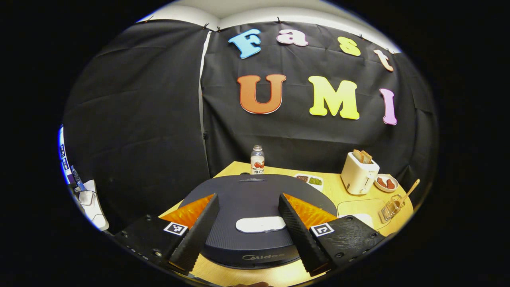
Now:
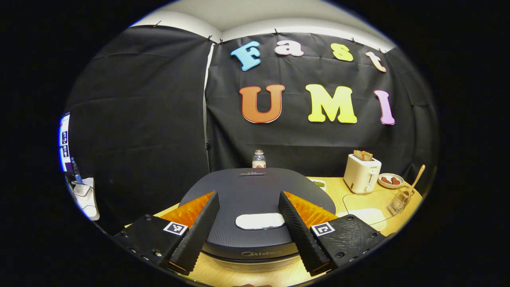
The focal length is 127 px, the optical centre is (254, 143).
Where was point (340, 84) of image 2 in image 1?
[345, 78]
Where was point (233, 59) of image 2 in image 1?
[231, 47]
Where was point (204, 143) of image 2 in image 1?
[200, 133]
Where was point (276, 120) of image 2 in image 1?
[276, 112]
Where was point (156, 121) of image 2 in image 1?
[150, 115]
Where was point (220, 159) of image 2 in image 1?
[218, 150]
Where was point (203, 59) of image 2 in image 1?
[198, 48]
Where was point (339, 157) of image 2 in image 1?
[338, 153]
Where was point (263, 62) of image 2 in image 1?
[264, 51]
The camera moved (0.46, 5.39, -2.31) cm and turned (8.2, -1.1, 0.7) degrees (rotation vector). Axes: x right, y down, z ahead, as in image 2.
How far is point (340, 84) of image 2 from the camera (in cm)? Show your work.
In image 1: (345, 78)
Lens distortion: too large to triangulate
Depth by eye ≈ 60.3 cm
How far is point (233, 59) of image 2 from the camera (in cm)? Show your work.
In image 1: (231, 47)
Lens distortion: too large to triangulate
Depth by eye ≈ 80.4 cm
